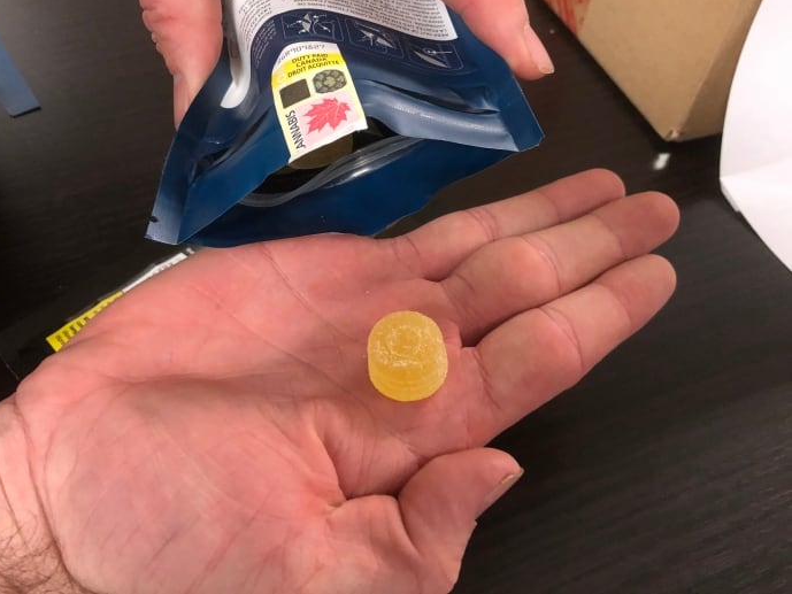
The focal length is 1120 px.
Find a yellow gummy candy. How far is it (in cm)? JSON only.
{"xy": [407, 356], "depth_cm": 30.5}
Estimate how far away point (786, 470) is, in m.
0.324
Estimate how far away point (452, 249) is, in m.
0.358
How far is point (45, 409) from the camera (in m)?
0.306
